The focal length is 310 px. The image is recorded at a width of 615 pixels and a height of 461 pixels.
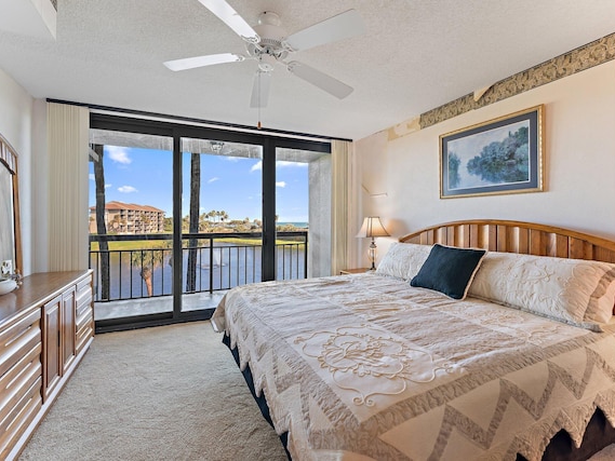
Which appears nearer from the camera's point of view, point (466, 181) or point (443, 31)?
point (443, 31)

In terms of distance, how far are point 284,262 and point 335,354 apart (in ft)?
11.6

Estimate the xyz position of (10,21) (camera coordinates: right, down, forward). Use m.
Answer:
(-1.78, -1.25, 1.73)

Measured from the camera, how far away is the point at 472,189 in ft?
9.98

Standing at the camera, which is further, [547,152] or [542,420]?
[547,152]

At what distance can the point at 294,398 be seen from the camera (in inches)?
47.6

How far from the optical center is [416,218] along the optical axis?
369 cm

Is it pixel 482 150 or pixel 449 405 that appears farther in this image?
pixel 482 150

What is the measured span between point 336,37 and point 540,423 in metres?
2.02

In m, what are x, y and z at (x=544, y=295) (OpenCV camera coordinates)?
(1.46, 0.40, 1.97)

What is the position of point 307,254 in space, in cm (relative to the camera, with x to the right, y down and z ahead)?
(-1, 38, 494)

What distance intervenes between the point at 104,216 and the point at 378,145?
3570 millimetres

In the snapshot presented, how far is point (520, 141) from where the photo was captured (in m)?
2.66

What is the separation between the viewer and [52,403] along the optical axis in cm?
193

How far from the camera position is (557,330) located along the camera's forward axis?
170 centimetres

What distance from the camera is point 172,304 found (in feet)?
12.5

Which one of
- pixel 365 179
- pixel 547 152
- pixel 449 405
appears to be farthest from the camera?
pixel 365 179

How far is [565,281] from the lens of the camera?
1.94m

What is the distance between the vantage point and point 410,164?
3763mm

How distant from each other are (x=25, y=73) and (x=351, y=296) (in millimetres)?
3236

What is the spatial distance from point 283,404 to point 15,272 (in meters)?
2.50

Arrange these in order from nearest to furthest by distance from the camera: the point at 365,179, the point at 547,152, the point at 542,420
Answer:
the point at 542,420 → the point at 547,152 → the point at 365,179

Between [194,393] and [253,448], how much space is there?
726 mm
